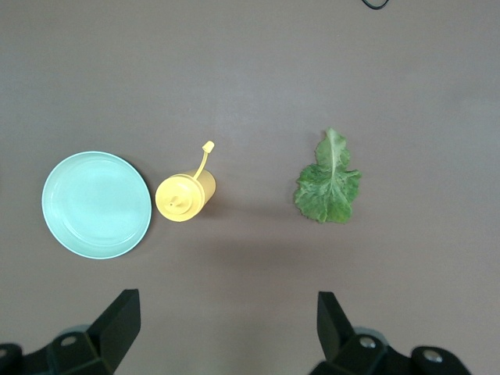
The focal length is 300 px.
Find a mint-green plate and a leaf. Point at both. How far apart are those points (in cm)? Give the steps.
Mint-green plate: pixel (96, 199), depth ≈ 55.9 cm
Leaf: pixel (325, 194), depth ≈ 55.0 cm
Offset in the image plane ≈ 42.3 cm
Depth offset = 55.9 - 55.0 = 0.9 cm
Distance = √(offset in the image plane² + depth offset²) = √(42.3² + 0.9²) = 42.3 cm
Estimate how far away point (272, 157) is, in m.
0.559
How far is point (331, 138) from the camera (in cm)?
52.8
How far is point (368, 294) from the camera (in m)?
0.593
